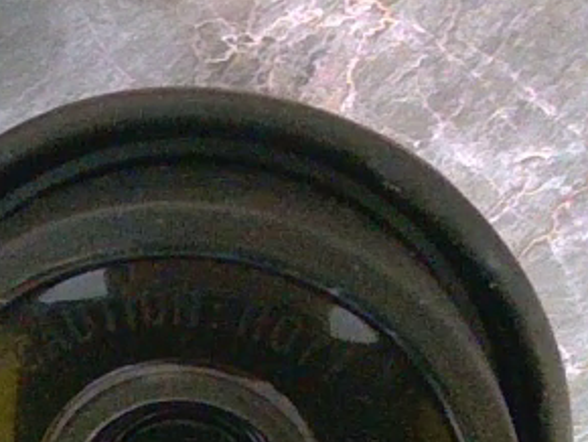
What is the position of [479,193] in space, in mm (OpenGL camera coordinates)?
(44, 7, -200)

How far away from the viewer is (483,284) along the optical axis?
9.1 cm

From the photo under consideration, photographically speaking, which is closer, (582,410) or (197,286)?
(197,286)

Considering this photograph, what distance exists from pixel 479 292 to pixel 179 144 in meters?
0.037

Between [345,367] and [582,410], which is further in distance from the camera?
[582,410]

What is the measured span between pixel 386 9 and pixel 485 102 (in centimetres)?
3.2

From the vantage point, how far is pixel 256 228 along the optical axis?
0.073 m

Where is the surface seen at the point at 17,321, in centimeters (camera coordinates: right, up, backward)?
(-2.6, -1.0, -7.3)

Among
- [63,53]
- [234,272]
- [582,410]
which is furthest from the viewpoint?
[582,410]

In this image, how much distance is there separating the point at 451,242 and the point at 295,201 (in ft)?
0.066

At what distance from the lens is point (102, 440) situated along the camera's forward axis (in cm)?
7.5

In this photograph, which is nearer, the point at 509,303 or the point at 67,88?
the point at 509,303

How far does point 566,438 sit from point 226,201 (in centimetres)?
5.2

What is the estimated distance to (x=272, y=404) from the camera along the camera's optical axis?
0.075 meters

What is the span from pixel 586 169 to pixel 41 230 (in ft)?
0.521

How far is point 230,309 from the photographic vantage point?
0.243 ft

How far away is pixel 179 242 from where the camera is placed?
0.072 m

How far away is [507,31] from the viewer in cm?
19.3

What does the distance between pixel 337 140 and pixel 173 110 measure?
1.8 cm

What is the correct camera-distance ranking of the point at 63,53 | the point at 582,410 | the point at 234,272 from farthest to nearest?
1. the point at 582,410
2. the point at 63,53
3. the point at 234,272

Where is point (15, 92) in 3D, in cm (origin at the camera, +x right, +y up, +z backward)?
(-6.9, 3.2, -18.9)

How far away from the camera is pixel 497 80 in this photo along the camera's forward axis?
195 millimetres

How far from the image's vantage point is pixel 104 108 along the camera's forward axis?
0.082 meters
